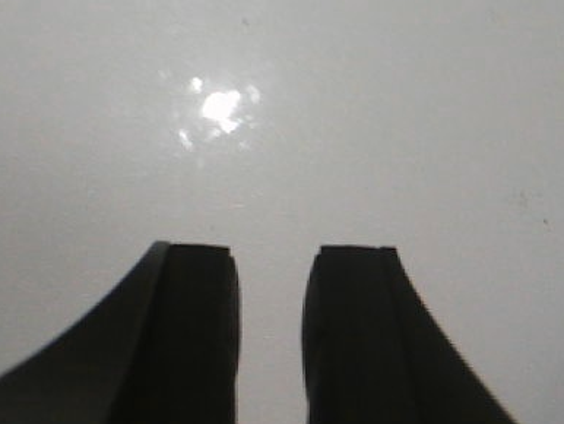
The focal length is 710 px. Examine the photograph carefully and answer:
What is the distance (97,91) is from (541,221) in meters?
0.309

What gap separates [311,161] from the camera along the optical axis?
0.466 metres

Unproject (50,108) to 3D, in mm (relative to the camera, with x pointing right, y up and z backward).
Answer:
(-165, 73, -507)

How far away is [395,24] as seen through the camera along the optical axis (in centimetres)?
48.0

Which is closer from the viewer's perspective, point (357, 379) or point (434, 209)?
point (357, 379)

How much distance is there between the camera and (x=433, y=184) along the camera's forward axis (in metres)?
0.450

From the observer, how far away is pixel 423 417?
0.255 ft

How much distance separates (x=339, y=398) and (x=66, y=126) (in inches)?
17.96

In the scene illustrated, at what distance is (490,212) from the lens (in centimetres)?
44.0

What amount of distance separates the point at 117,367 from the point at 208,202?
0.391m

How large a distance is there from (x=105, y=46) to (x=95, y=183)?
0.104 metres

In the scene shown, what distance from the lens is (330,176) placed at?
1.514 ft

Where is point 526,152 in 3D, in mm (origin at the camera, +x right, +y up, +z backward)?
(152, 37, -445)

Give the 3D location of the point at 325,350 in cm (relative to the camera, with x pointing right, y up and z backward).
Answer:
(0.5, -1.7, -8.9)

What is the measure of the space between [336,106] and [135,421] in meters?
0.408

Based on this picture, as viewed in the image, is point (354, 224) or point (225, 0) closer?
point (354, 224)

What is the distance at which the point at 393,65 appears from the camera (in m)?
0.473

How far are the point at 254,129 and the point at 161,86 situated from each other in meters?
0.076

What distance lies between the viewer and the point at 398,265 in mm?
110

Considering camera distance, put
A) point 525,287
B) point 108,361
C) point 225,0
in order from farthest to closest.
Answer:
1. point 225,0
2. point 525,287
3. point 108,361

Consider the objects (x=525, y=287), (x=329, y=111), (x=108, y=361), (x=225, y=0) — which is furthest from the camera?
(x=225, y=0)

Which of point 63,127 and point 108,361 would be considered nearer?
point 108,361

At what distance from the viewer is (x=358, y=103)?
0.471m
